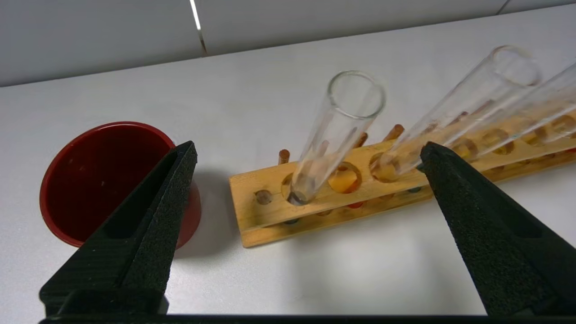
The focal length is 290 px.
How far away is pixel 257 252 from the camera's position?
9.73 inches

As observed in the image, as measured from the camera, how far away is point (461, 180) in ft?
0.32

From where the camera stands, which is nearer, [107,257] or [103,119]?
[107,257]

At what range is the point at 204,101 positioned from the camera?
0.31 m

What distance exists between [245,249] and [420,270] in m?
0.15

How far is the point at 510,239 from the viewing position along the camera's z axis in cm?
7.4

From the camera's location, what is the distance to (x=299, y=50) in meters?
0.35

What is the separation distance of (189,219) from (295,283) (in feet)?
0.33

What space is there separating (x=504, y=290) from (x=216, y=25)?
0.32 meters

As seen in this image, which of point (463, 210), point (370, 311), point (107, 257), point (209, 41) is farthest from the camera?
point (209, 41)

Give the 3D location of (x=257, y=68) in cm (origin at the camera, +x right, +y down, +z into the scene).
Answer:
(-3.1, -10.4, 33.2)

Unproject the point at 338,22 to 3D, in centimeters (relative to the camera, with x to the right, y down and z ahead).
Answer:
(6.4, -16.4, 34.7)

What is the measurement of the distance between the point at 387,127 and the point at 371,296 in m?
0.17

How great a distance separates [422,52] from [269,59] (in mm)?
190

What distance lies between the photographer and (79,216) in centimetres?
19.0

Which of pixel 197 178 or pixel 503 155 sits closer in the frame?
pixel 503 155

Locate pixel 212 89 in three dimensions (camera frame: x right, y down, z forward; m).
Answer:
(-0.079, -0.077, 0.316)

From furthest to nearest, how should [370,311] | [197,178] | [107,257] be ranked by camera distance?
[197,178], [370,311], [107,257]

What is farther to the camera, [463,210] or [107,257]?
[463,210]

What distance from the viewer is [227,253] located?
0.25 m

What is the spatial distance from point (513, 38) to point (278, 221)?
0.41 meters

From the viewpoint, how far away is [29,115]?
0.29 metres

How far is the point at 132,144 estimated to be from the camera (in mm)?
205
